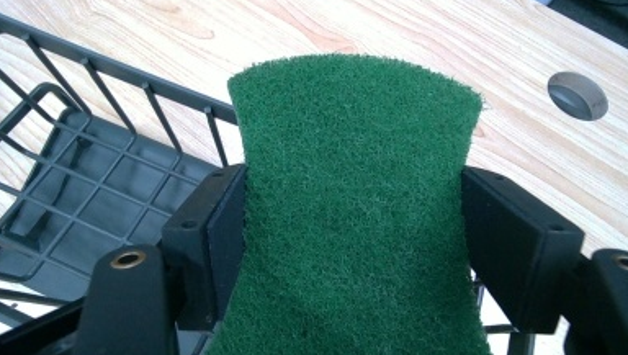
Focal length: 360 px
**Question:** Could you figure out which of the rack near column 84, row 185 and the grommet near column 576, row 95 is farther away? Use a full sentence.
**Answer:** Between the rack near column 84, row 185 and the grommet near column 576, row 95, the greater distance from the camera belongs to the grommet.

**Question:** I wonder if the spot at column 478, row 10 is further away from the camera than the spot at column 0, row 223.
**Answer:** yes

**Question:** I'd like the distance from the camera to the spot at column 296, row 159. Answer in inches. Use a full sentence.
**Answer:** The photo places the spot at column 296, row 159 at a depth of 3.6 inches.

